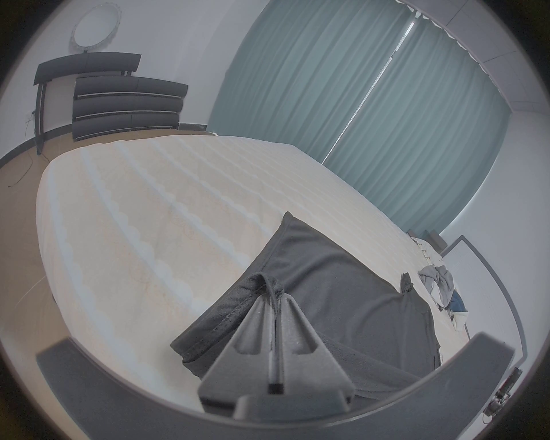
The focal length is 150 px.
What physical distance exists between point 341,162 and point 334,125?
0.39 metres

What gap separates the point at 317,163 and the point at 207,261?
4.027 feet

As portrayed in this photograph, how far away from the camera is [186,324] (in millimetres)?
103

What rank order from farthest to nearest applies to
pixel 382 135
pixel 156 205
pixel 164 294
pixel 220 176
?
pixel 382 135, pixel 220 176, pixel 156 205, pixel 164 294

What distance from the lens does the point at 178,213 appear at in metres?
0.18

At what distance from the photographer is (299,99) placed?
50.75 inches

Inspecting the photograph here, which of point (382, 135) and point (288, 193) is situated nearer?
point (288, 193)

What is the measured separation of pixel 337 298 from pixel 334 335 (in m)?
0.06

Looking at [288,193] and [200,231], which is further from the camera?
[288,193]

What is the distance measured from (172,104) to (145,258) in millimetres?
1970

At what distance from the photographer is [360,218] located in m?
0.59

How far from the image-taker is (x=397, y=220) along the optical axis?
1421mm

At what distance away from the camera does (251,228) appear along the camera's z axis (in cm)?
23.2

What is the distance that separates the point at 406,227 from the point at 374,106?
1.38 metres

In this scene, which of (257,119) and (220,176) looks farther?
(257,119)

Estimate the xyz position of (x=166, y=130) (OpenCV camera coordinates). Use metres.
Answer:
(-1.248, -1.030, 1.309)

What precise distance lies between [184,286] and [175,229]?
0.07m

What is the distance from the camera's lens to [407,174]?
1.19 m

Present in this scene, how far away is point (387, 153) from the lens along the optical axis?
119.6 cm

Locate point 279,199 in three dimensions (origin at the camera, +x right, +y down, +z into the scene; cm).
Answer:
(1.0, -4.6, 34.3)

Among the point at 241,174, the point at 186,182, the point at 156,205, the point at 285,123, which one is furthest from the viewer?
the point at 285,123

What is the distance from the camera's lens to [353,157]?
136.2 cm

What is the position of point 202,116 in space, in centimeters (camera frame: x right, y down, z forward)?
(-97.9, -139.6, 164.4)
